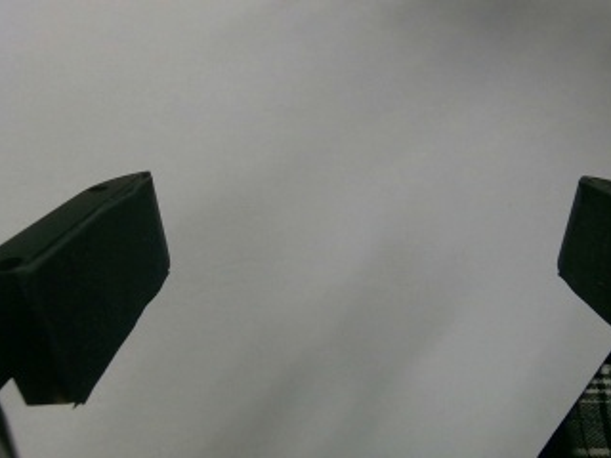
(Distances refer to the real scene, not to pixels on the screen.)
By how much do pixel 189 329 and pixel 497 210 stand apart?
0.150 m

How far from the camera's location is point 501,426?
0.146 m

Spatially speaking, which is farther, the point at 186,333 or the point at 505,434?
the point at 186,333

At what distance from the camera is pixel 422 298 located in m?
0.173

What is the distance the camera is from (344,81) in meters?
0.245

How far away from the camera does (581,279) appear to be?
0.083 meters

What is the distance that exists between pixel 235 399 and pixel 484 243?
4.95 inches

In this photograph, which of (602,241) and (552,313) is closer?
(602,241)

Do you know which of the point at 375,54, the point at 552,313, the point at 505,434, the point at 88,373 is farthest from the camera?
the point at 375,54

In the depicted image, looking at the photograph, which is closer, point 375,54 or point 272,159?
point 272,159

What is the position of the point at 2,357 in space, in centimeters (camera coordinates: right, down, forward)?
(-4.5, 1.9, 6.5)

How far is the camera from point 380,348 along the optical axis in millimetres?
163

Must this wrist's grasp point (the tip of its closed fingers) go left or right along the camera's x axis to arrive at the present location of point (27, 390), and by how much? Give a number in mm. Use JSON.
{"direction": "left", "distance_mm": 57}

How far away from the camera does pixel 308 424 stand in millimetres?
150

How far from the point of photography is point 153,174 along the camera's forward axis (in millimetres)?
212

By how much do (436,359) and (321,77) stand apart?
17.2 cm

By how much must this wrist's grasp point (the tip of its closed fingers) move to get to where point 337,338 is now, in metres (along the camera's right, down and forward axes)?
(-0.001, 0.049, 0.059)

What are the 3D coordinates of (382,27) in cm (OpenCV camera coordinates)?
(5.2, -13.4, 27.1)

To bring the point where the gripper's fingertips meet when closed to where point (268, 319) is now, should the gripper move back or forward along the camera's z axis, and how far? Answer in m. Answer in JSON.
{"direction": "forward", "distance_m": 0.064}

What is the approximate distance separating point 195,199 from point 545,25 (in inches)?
10.21

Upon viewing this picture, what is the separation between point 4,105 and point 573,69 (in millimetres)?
335

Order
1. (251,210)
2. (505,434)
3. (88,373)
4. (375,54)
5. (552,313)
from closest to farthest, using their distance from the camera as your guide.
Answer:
(88,373) → (505,434) → (552,313) → (251,210) → (375,54)

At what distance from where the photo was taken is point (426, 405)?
0.151 m

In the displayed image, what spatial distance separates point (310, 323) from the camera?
169 millimetres

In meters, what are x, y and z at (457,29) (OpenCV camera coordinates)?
(0.102, -0.134, 0.269)

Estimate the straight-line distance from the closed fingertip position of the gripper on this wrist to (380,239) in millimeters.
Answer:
85

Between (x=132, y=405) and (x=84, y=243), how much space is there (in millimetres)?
106
